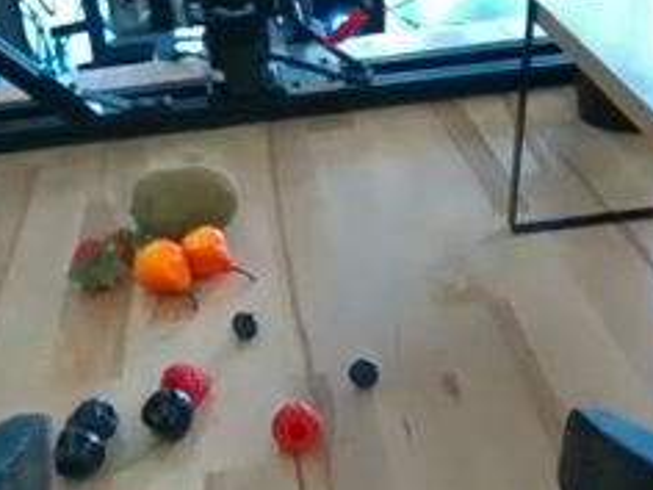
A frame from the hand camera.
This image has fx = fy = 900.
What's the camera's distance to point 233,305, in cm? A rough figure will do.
About 53 centimeters
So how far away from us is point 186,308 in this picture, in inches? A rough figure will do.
About 21 inches
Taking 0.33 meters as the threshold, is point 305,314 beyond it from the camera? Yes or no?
Yes
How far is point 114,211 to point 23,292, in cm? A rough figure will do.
About 11 centimeters
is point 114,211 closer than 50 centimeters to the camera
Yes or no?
No
